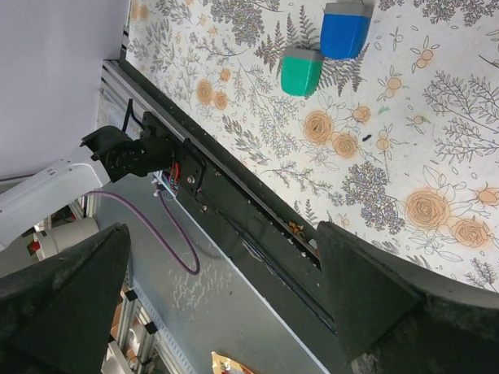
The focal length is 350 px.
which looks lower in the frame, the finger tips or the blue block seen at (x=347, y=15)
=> the finger tips
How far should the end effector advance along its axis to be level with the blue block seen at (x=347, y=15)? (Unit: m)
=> roughly 0.266m
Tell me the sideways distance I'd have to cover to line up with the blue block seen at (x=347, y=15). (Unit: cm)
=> right 12.1cm
